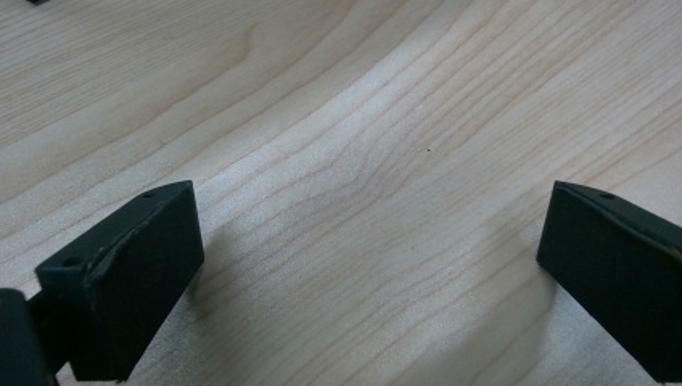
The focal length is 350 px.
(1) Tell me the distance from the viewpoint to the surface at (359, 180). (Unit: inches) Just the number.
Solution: 5.4
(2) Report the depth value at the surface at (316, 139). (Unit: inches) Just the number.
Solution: 5.7
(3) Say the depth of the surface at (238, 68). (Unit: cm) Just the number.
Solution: 16.2
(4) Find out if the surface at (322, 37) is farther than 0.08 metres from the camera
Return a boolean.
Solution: true
